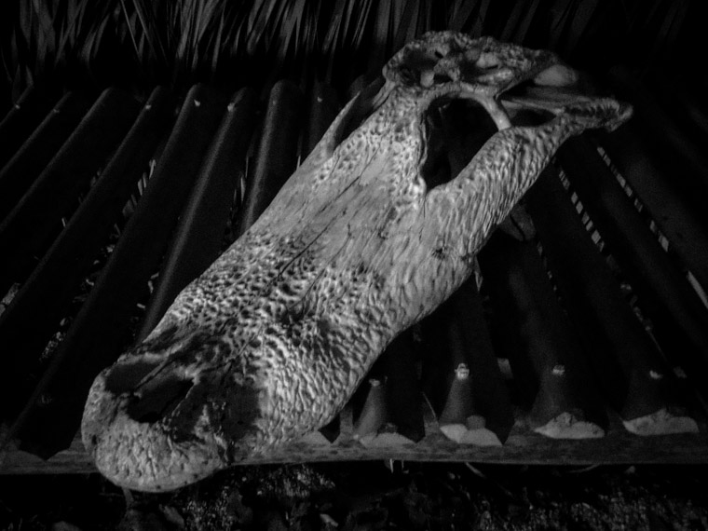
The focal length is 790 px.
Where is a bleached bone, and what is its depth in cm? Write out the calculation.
Position in the image: (332, 267)
Endpoints: (112, 480), (551, 55)
Size in pixels = √((551 - 112)² + (480 - 55)²) = 611 px
True size ≈ 38.0 cm
Depth = focal length × true size / size in pixels = 790 × 38.0 / 611 = 49.1 cm
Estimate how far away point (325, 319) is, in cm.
46.8
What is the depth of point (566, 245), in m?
0.643
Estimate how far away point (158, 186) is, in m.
0.722
